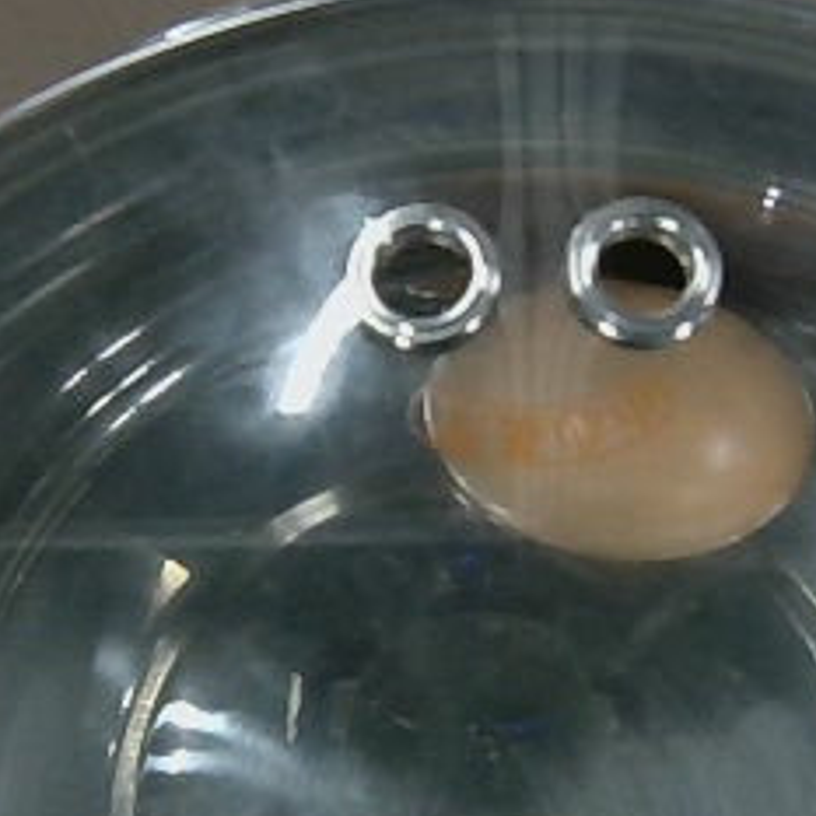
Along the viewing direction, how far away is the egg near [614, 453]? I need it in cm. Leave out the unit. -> 23.4
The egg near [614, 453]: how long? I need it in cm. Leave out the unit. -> 5.7
